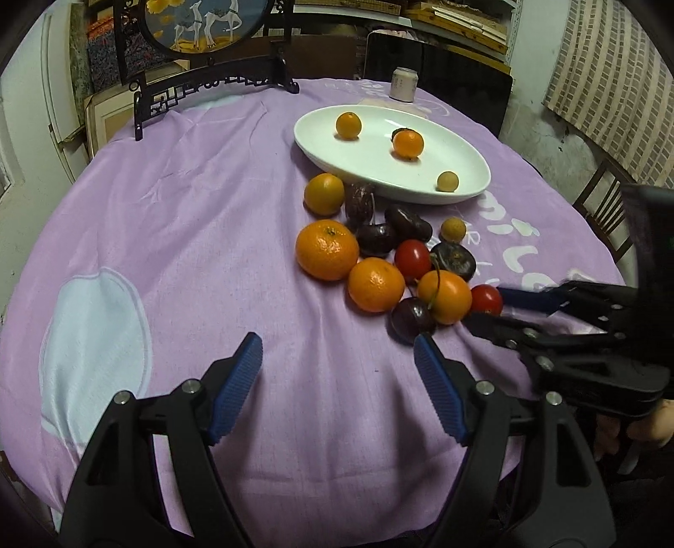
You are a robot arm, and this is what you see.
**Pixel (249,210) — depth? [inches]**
8.7 in

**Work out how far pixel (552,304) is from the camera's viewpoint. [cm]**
13.7 cm

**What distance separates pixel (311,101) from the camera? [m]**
0.468 m

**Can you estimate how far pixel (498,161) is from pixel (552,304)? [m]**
0.350 m

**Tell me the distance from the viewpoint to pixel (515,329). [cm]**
12.4 cm

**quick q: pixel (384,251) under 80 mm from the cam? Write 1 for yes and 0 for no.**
0

